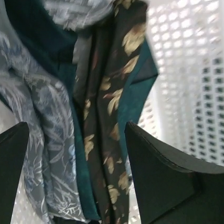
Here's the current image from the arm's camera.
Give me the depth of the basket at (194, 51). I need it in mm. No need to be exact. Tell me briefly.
About 223mm.
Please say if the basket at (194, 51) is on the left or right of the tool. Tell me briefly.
My answer: right.
